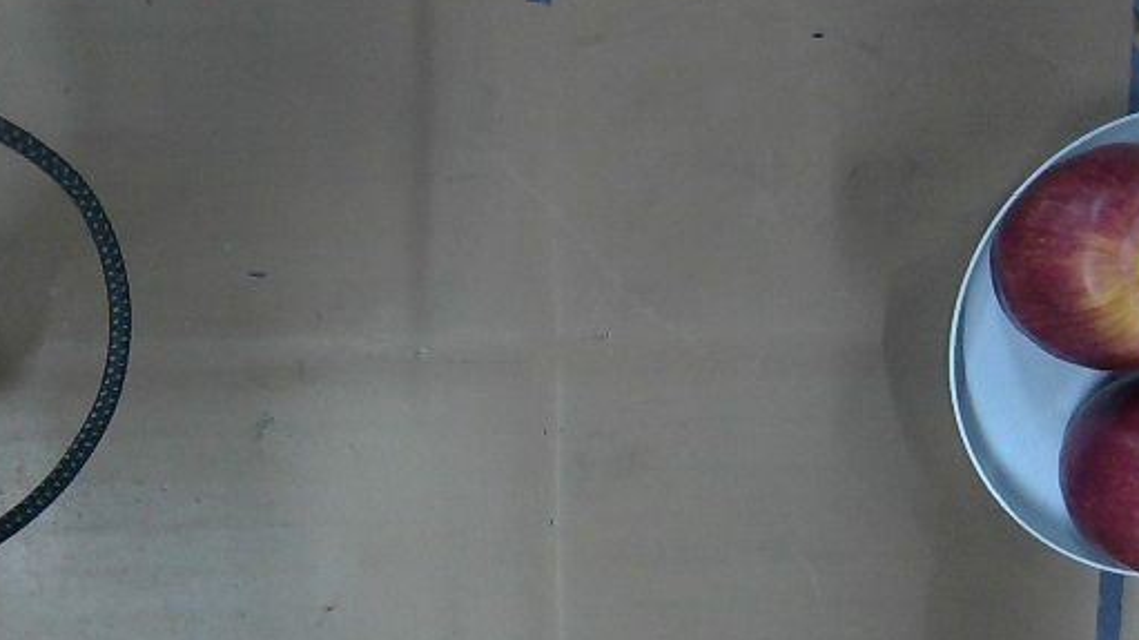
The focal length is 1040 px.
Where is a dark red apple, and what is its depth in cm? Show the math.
Location: (1099, 239)
Edge pixels: (1096, 148), (1096, 366)
Size in pixels = 366 - 148 = 218 px
Physical size ~ 7.5 cm
Depth = focal length * physical size / size in pixels = 1040 * 7.5 / 218 = 35.8 cm
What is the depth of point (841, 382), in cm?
41.8
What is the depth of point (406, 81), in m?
0.402
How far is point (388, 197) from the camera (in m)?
0.410
